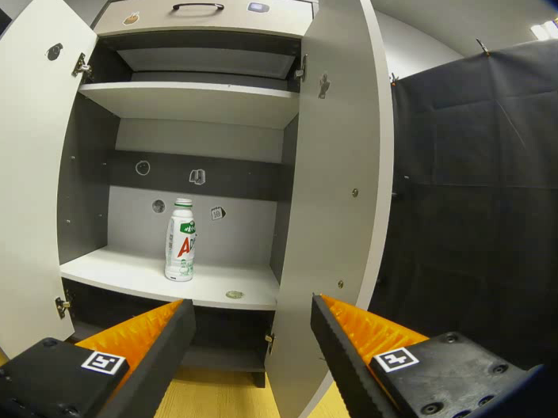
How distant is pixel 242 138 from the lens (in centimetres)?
67.0

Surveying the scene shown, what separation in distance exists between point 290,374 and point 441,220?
918mm

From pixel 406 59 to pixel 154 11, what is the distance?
171.6 cm

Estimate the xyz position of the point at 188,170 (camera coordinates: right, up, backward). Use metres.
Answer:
(-0.246, 0.117, -0.650)

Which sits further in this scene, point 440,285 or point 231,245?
point 440,285

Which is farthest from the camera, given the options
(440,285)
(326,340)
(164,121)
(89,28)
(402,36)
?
(402,36)

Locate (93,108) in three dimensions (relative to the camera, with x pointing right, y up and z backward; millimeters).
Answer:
(-421, 256, -425)

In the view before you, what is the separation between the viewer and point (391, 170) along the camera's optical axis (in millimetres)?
187

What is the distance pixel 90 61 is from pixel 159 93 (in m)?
0.195

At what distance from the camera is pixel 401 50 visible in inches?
53.16

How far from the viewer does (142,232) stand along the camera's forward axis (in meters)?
0.642

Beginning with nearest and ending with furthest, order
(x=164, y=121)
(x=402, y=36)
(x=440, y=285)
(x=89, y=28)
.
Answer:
(x=89, y=28) → (x=164, y=121) → (x=440, y=285) → (x=402, y=36)

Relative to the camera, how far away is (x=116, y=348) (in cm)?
7.8

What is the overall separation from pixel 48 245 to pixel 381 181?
54.4 centimetres

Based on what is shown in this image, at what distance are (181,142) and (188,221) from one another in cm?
29.4

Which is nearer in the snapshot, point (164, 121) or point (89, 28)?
point (89, 28)

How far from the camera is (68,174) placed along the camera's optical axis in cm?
38.5

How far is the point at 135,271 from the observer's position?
48.9 centimetres

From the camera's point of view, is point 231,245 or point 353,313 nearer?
point 353,313

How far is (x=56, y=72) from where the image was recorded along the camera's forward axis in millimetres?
245

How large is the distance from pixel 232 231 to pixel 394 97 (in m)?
1.211

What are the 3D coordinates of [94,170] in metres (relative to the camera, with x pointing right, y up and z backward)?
(-0.453, 0.099, -0.500)

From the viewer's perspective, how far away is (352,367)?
79 millimetres
